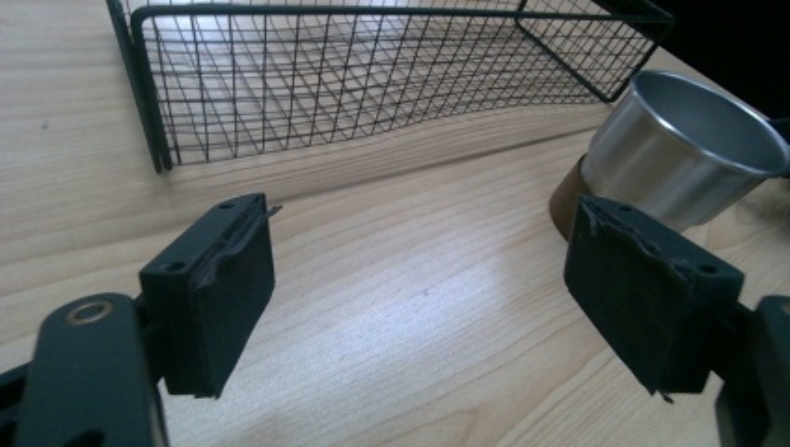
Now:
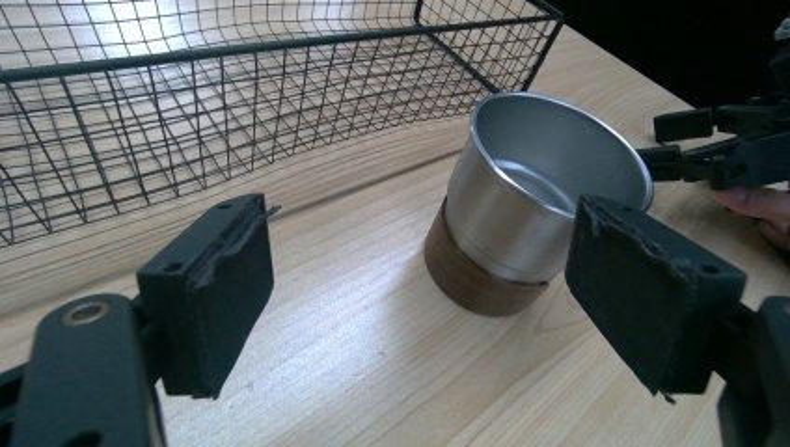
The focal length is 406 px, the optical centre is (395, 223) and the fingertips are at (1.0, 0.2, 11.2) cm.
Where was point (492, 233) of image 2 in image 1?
[639, 179]
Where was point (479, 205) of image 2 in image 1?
[635, 154]
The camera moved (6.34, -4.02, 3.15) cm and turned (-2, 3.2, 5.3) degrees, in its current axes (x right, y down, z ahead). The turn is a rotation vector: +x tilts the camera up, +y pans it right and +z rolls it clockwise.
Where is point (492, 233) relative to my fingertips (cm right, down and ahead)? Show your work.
Same point in image 1: (639, 179)
Lens distortion: small
With the camera's turn undone = (639, 179) rotated by (2, -3.2, -5.3) degrees = (605, 145)
Parallax in x = 605 - 492 = 113 px
Pixels from centre = 605 - 395 = 210 px
Depth = (focal length * move right - pixels from centre * move ahead) / parallax = (406 * 6.34 - 210 * 3.15) / 113 = (2574.04 - 661.5) / 113 = 1912.54 / 113 = 16.9 cm
Right of the camera = (x - centre x) * depth / focal length = (492 - 395) * 16.9 / 406 = 4.0 cm
Down from the camera = (y - centre y) * depth / focal length = (233 - 223) * 16.9 / 406 = 0.4 cm
Offset = (right, down, depth) - fingertips = (4.0, 0.4, 16.9) - (1.0, 0.2, 11.2) = (3.0, 0.2, 5.7) cm
Would closing now pinch that exact spot? no
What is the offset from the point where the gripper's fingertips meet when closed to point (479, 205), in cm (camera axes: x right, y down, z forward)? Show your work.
Same point in image 1: (635, 154)
Lens distortion: small
With the camera's turn undone = (635, 154) rotated by (2, -3.2, -5.3) degrees = (599, 121)
Parallax in x = 599 - 479 = 120 px
Pixels from centre = 599 - 395 = 204 px
Depth = (focal length * move right - pixels from centre * move ahead) / parallax = (406 * 6.34 - 204 * 3.15) / 120 = (2574.04 - 642.6) / 120 = 1931.44 / 120 = 16.1 cm
Right of the camera = (x - centre x) * depth / focal length = (479 - 395) * 16.1 / 406 = 3.3 cm
Down from the camera = (y - centre y) * depth / focal length = (205 - 223) * 16.1 / 406 = -0.7 cm
Offset = (right, down, depth) - fingertips = (3.3, -0.7, 16.1) - (1.0, 0.2, 11.2) = (2.3, -0.9, 4.9) cm
Would closing now pinch that exact spot? no
